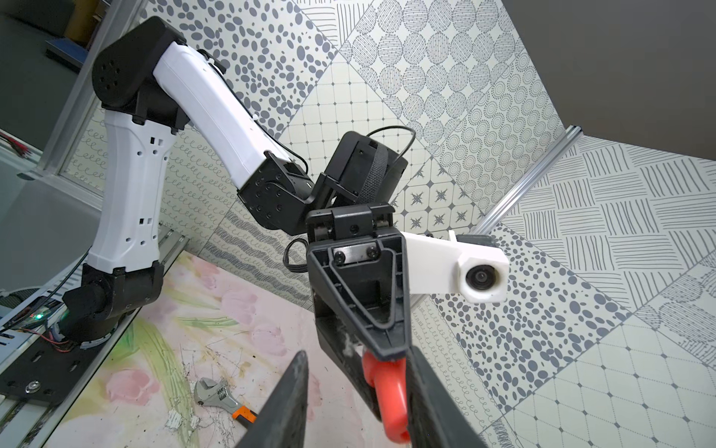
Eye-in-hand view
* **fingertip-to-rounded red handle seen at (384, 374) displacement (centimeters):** right: 1.2, then down: 1.1, then forward: 0.3
